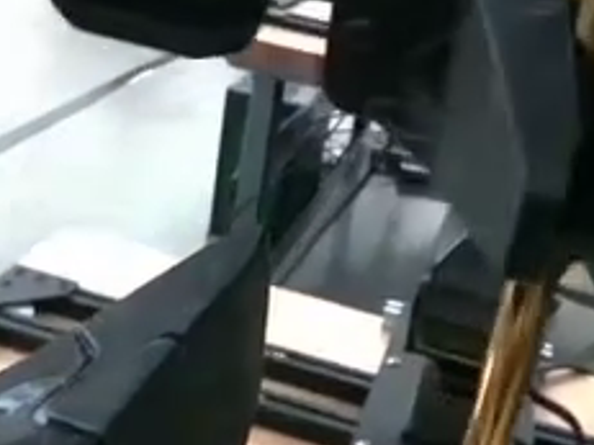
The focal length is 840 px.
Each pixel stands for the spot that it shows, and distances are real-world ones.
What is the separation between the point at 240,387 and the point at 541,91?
46mm

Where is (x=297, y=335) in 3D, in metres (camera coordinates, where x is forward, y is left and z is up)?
(0.782, -0.003, -0.101)

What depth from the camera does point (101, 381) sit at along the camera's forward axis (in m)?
0.071

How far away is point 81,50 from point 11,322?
381.9 centimetres

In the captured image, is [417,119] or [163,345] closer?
[163,345]

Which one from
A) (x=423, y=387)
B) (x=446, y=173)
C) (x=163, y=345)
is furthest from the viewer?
(x=423, y=387)

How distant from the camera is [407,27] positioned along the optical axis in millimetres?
136

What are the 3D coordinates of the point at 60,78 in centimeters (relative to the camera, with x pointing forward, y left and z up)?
(386.8, 106.3, 66.3)

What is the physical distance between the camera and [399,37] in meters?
0.137

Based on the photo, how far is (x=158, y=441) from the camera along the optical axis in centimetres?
7.1

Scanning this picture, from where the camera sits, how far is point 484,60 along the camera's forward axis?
3.94 inches

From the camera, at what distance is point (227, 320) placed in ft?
0.287

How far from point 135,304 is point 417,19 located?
0.239 ft

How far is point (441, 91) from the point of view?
5.10 inches

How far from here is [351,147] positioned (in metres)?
2.705

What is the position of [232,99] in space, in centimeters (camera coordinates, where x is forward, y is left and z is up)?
(230.8, 17.2, 34.4)

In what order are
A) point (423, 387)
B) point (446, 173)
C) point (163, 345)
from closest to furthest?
point (163, 345)
point (446, 173)
point (423, 387)

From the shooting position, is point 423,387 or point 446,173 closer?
point 446,173

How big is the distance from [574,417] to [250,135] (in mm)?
1264

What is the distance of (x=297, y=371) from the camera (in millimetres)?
726

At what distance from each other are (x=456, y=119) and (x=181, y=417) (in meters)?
0.060
